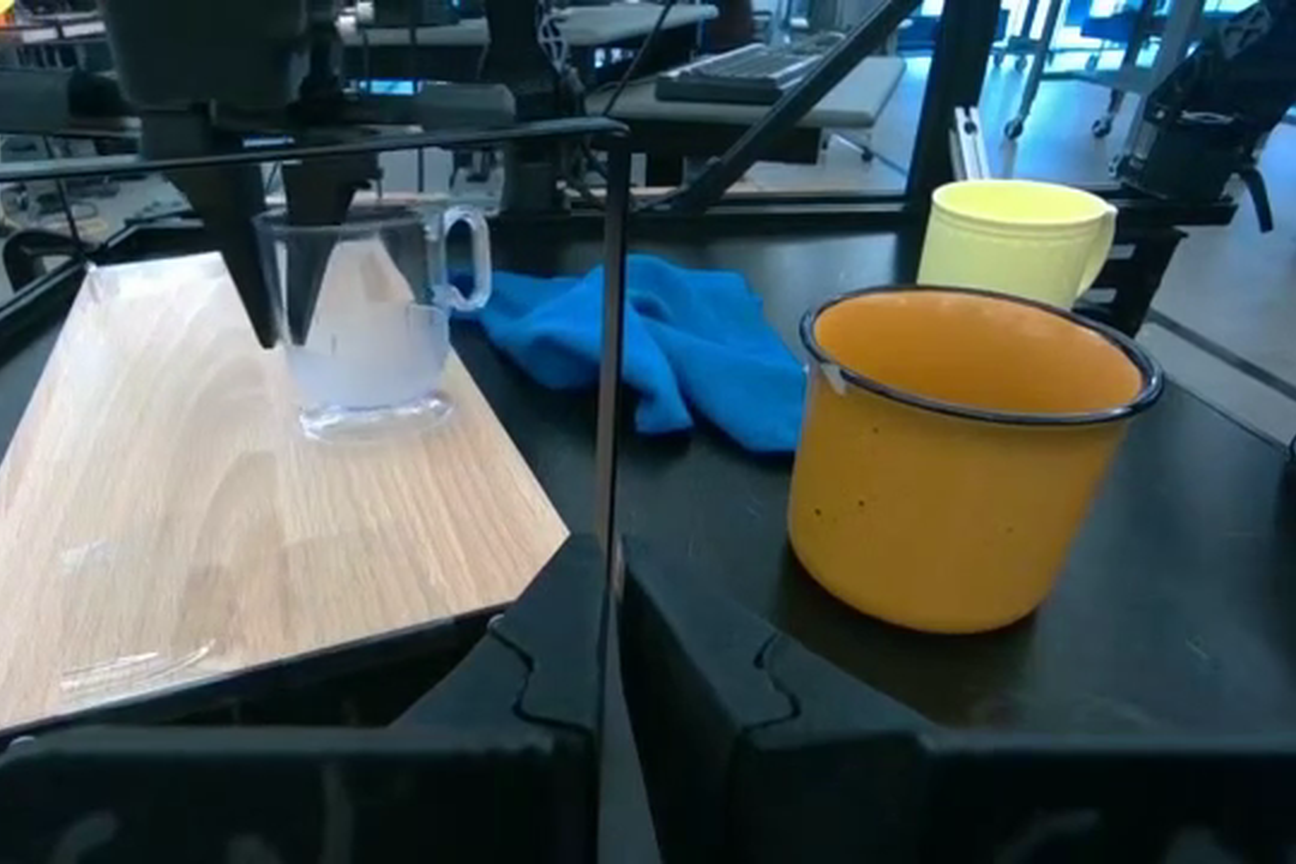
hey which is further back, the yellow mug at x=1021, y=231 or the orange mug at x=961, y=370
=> the yellow mug
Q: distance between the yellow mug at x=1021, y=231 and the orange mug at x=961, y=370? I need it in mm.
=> 156 millimetres
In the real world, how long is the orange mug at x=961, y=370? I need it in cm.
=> 14 centimetres
